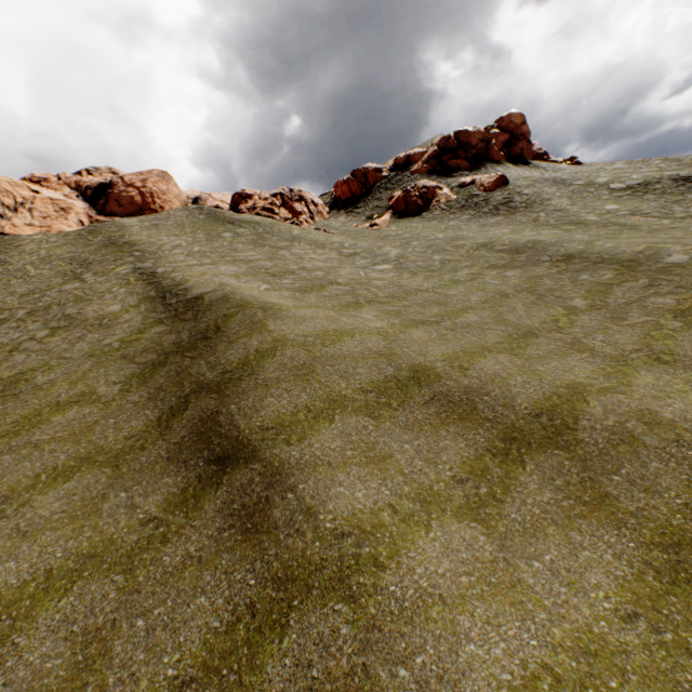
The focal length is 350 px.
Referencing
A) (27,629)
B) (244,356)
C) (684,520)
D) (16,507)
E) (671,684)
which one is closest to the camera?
(671,684)

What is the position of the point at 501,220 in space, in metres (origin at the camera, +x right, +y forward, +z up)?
(13.67, 30.48, 11.10)

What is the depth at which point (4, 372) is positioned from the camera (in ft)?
43.3

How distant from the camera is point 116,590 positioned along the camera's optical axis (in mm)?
6270

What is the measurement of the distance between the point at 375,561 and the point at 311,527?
1305 mm

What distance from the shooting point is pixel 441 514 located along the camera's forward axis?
23.2 feet

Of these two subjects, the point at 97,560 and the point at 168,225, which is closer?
the point at 97,560

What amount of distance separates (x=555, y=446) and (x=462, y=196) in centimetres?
3401

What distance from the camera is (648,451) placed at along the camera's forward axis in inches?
313

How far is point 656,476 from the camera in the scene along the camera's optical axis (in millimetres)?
7449

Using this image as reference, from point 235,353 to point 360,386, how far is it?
454 cm

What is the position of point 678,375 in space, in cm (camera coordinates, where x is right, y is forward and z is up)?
(1001, 1042, -90)

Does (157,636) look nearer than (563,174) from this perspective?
Yes

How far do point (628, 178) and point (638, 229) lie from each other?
46.9ft

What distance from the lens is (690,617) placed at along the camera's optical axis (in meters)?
5.47

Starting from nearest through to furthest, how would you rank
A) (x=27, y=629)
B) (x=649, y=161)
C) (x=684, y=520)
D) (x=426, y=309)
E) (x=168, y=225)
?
1. (x=27, y=629)
2. (x=684, y=520)
3. (x=426, y=309)
4. (x=168, y=225)
5. (x=649, y=161)

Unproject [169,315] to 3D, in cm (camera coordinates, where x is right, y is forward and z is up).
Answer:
(-789, 1545, 138)

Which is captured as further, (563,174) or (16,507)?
(563,174)

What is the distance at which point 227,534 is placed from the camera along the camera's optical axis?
22.1ft

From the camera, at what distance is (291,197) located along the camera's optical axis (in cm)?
4456

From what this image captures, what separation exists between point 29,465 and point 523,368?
1444cm

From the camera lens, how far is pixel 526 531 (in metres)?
6.74

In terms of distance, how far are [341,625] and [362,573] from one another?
0.77 m
